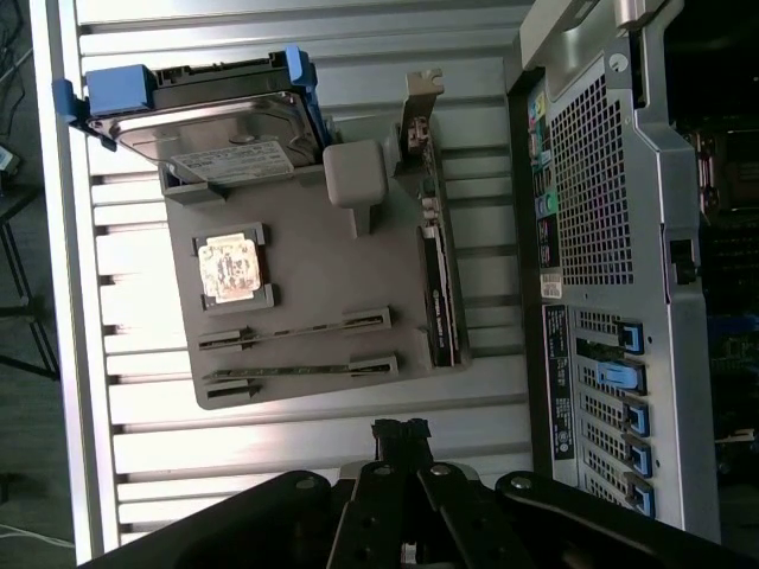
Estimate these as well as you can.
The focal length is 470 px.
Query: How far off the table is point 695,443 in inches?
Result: 6.7 inches
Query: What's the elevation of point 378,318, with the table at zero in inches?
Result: 1.2 inches
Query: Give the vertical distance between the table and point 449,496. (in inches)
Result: 11.0 inches
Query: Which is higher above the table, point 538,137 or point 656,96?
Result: point 656,96
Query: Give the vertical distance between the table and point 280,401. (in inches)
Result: 0.0 inches
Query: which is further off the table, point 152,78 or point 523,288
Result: point 152,78
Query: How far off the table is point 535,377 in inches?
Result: 0.6 inches
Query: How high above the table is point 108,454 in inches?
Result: 0.0 inches
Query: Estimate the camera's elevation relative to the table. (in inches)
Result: 14.7 inches
